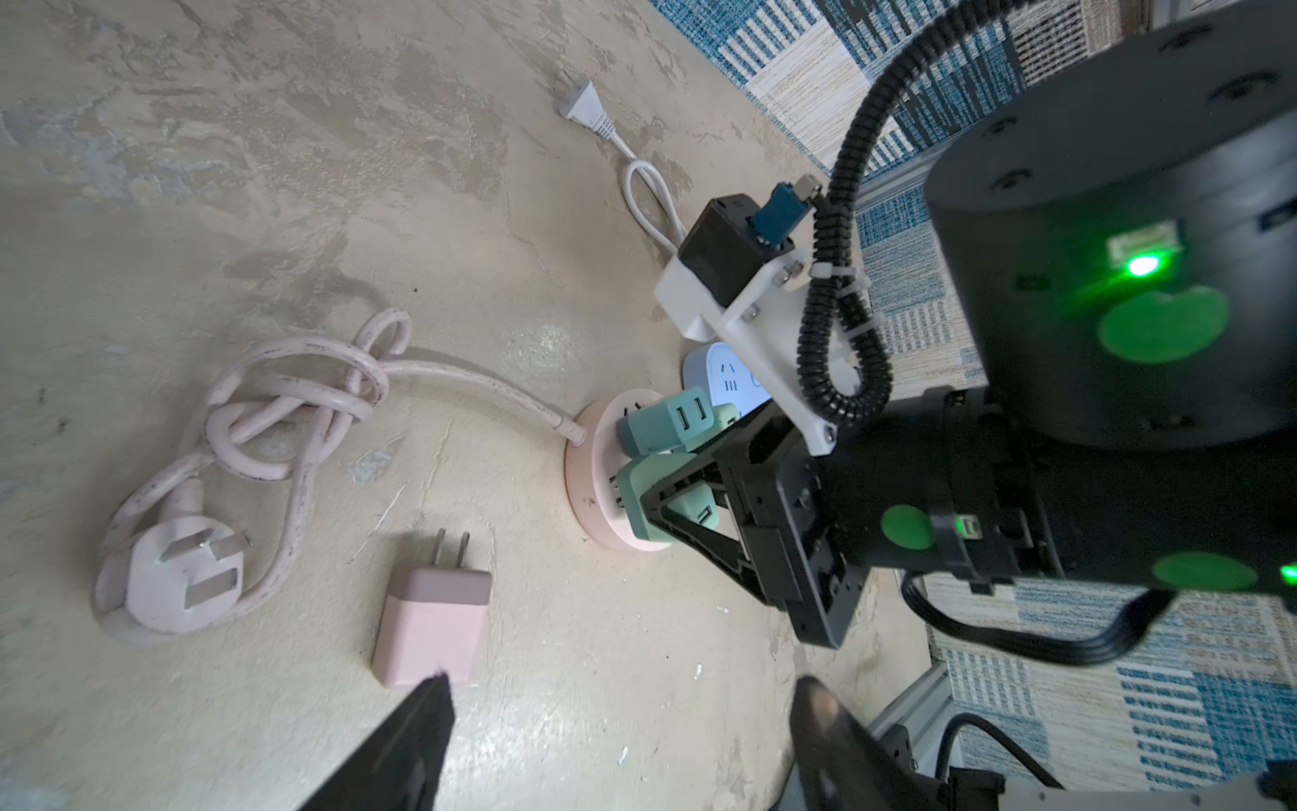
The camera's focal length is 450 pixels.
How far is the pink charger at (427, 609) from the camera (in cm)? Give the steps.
Physical size ≈ 4.4 cm
Edge pixels: (386, 601), (485, 622)
Size in the image = √((485 − 386)² + (622 − 601)²) = 101 px
Distance = focal length × physical size / size in the image = 450 × 4.4 / 101 = 19.6 cm
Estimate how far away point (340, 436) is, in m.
0.21
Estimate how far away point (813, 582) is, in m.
0.15
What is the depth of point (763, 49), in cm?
56.8
